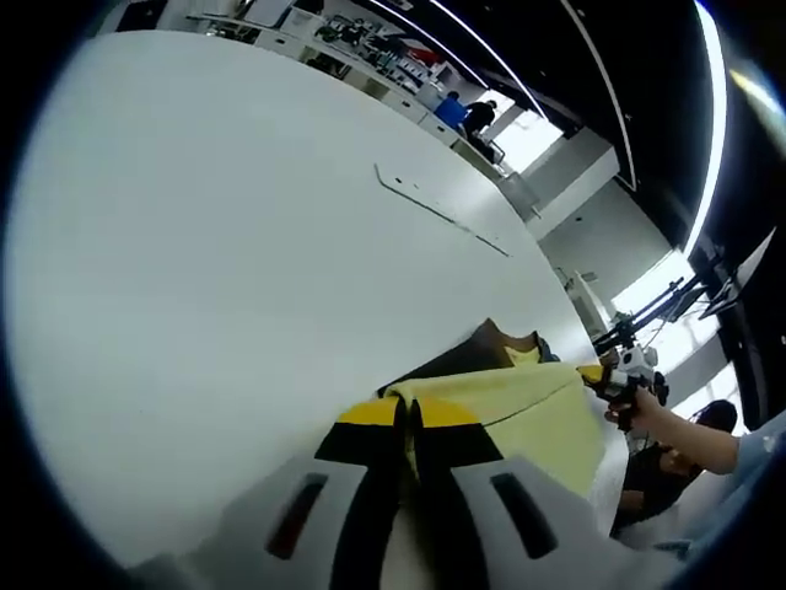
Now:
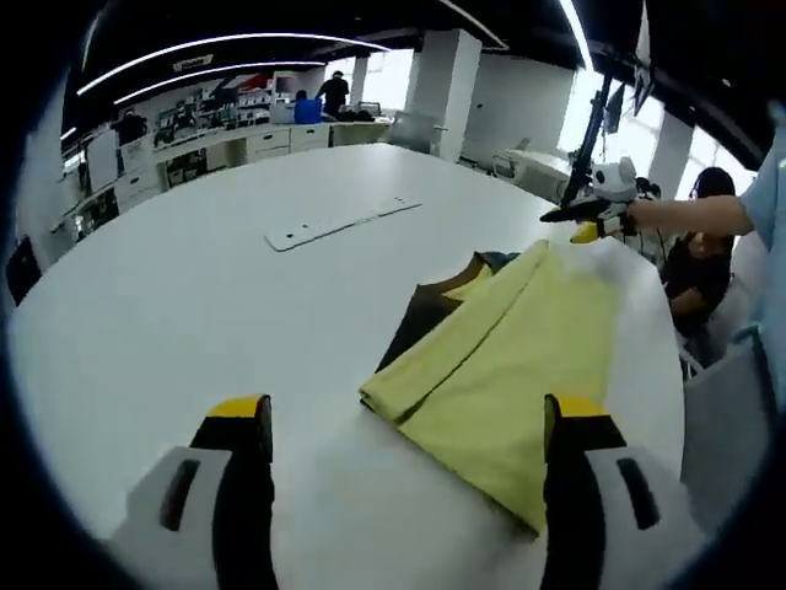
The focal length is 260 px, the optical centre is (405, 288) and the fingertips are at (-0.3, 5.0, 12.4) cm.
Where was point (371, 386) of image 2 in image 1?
[409, 389]
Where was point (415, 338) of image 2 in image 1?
[464, 367]
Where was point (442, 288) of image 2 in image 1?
[503, 340]
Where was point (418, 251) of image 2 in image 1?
[491, 290]
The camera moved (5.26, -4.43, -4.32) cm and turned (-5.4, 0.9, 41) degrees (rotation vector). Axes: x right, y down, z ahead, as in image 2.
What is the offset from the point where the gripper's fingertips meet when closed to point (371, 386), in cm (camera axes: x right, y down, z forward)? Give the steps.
Match in image 1: (409, 389)
Lens distortion: small
With the camera's turn undone = (409, 389) rotated by (5.4, -0.9, -41) degrees = (460, 339)
Disparity in x = 460 - 371 = 89 px
Pixels from centre = 460 - 405 = 55 px
Depth = (focal length * move right - pixels from centre * move ahead) / disparity = (260 * 5.26 - 55 * (-4.32)) / 89 = (1367.6 - (-237.6)) / 89 = 1605.2 / 89 = 18.0 cm
Right of the camera ≈ -2.5 cm
Down from the camera ≈ 7.2 cm
From the fingertips = (right, down, depth) - fingertips = (-2.5, 7.2, 18.0) - (-0.3, 5.0, 12.4) = (-2.2, 2.2, 5.6) cm
Is that point where the fingertips would close? no
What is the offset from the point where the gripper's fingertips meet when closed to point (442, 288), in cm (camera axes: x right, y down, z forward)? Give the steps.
Match in image 1: (503, 340)
Lens distortion: too large to triangulate
Depth ≈ 28.3 cm
Right of the camera = (x - centre x) * depth / focal length = (442 - 405) * 28.3 / 260 = 4.0 cm
Down from the camera = (y - centre y) * depth / focal length = (288 - 288) * 28.3 / 260 = 0.0 cm
From the fingertips = (right, down, depth) - fingertips = (4.0, 0.0, 28.3) - (-0.3, 5.0, 12.4) = (4.3, -5.0, 15.9) cm
Is that point where the fingertips would close? no
